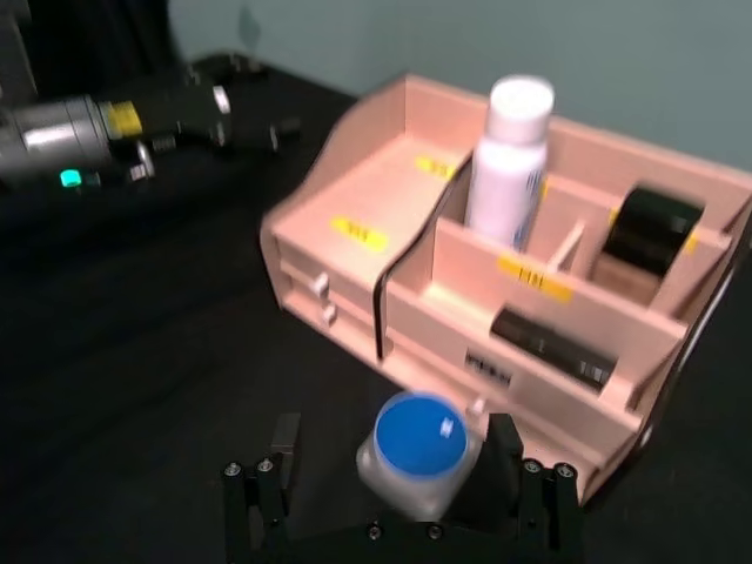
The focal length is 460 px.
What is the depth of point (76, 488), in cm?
30.7
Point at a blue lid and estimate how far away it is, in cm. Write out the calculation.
Pixel: (421, 435)
Edge pixels: (375, 435), (465, 435)
Size in the image = 465 - 375 = 90 px
Real size ~ 5.1 cm
Distance = focal length * real size / size in the image = 460 * 5.1 / 90 = 26.1 cm
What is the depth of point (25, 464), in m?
0.319
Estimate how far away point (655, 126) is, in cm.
44.2
